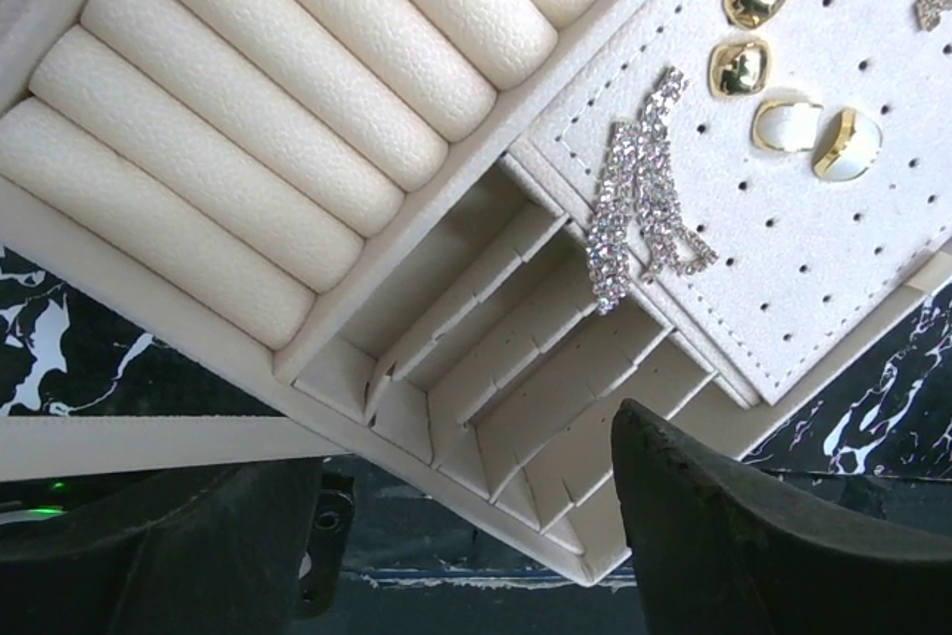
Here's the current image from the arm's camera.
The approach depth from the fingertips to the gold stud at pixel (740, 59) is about 3 cm.
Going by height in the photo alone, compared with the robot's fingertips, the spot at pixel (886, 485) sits lower.
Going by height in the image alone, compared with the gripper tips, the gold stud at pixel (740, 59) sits higher.
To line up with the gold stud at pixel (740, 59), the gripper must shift right.
